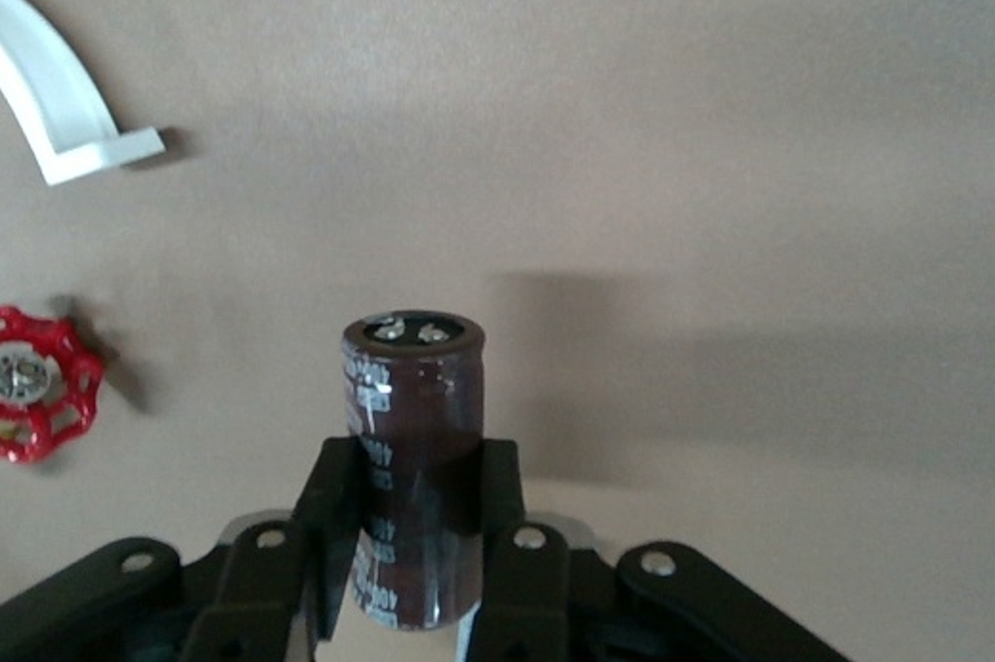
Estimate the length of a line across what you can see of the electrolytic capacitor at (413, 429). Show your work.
Real size ≈ 6.6 cm
Edge pixels: (413, 310), (413, 628)
Size in the image = 628 − 310 = 318 px
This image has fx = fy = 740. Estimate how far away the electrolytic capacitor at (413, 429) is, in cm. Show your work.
Distance = focal length × real size ÷ size in the image = 740 × 6.6 ÷ 318 = 15.4 cm
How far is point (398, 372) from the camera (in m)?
0.142
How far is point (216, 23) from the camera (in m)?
0.211
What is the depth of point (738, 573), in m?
0.205
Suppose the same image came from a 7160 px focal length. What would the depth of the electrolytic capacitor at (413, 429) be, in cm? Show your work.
Distance = focal length × real size ÷ size in the image = 7160 × 6.6 ÷ 318 = 148.6 cm
